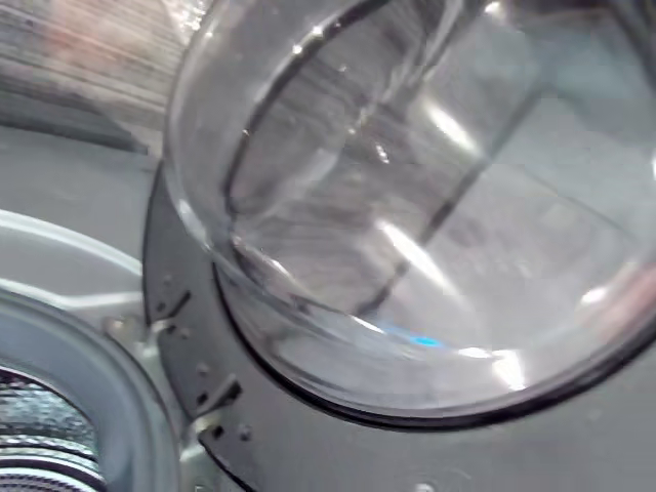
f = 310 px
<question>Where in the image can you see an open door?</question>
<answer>(410, 205)</answer>
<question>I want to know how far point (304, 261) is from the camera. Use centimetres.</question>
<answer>~16.3 centimetres.</answer>
